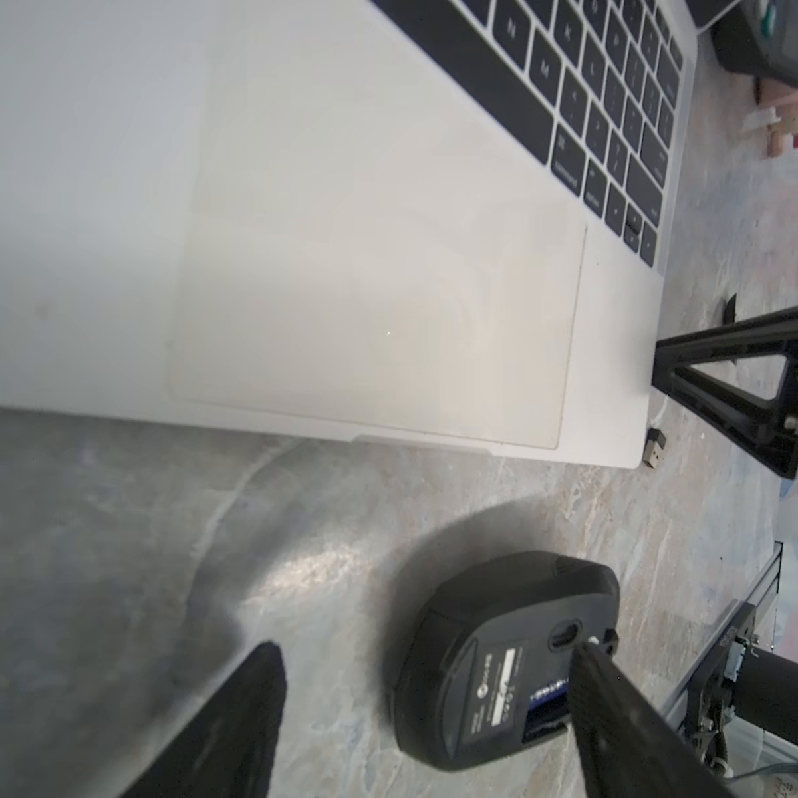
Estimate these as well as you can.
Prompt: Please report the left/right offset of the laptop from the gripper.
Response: I'd say 1.1 in to the left.

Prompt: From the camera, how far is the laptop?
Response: Around 3.8 in.

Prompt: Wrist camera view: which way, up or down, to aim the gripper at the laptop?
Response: Up, as the camera sees it.

